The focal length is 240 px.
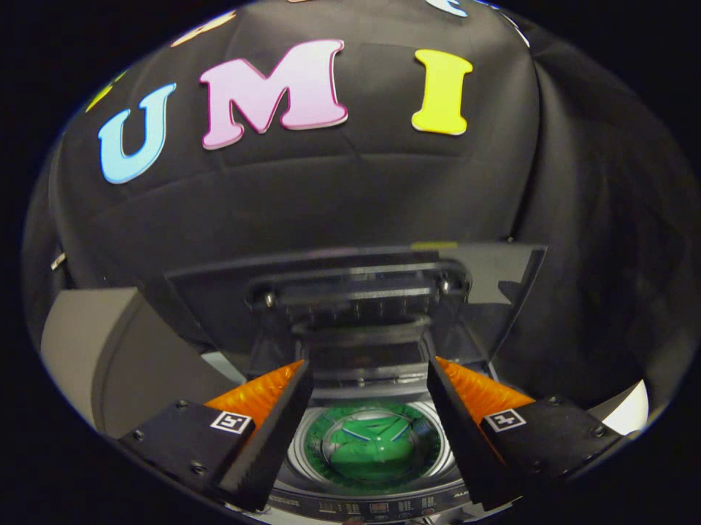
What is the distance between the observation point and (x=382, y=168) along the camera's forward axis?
53.8 centimetres

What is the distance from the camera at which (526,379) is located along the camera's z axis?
0.66 m

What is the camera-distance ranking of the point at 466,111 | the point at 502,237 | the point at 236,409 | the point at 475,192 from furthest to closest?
1. the point at 502,237
2. the point at 475,192
3. the point at 466,111
4. the point at 236,409

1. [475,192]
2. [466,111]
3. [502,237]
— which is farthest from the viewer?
[502,237]

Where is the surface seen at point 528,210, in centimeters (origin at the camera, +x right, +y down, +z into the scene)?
(57.9, -20.3, 59.1)

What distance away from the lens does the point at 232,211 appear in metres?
0.56

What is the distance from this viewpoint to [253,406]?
84mm

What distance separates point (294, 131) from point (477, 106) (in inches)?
18.92

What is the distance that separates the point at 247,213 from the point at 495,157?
0.71 meters

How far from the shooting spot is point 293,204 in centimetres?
57.6

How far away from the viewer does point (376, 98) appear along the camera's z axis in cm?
41.1

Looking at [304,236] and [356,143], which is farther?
[304,236]

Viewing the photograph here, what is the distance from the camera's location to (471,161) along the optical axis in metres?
0.53

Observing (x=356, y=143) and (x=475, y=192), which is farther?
(x=475, y=192)

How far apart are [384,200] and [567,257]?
1.971ft

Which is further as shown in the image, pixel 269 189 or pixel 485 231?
pixel 485 231

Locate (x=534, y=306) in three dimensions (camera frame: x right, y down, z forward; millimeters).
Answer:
(649, 181, 629)

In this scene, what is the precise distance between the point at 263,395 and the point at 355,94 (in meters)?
0.61

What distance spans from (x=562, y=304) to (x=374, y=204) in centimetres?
70.6

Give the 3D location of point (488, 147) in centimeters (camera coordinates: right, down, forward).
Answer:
(37.7, -37.6, 49.6)

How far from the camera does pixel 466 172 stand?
1.804 ft

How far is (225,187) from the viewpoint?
1.699 feet

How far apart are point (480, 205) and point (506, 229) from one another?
0.17 m
